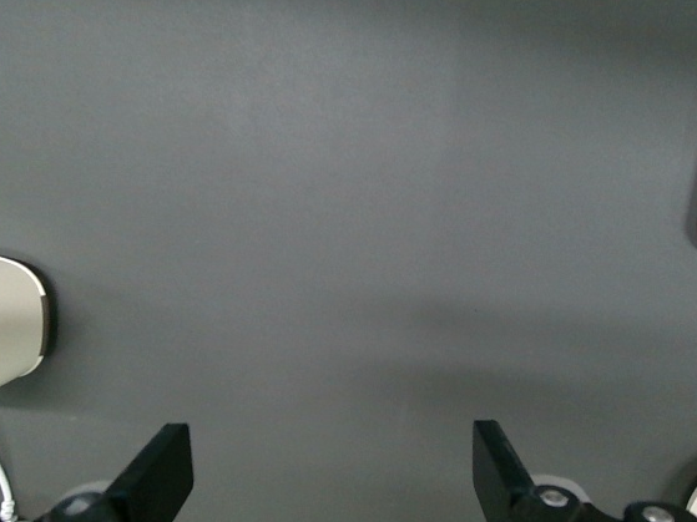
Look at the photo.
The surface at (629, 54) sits 0.465 m from the camera.
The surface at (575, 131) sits 0.480 m from the camera.
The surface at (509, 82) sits 0.477 m from the camera.
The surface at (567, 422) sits 0.529 m from the camera.
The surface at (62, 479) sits 0.586 m from the camera.
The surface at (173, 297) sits 0.539 m from the camera.
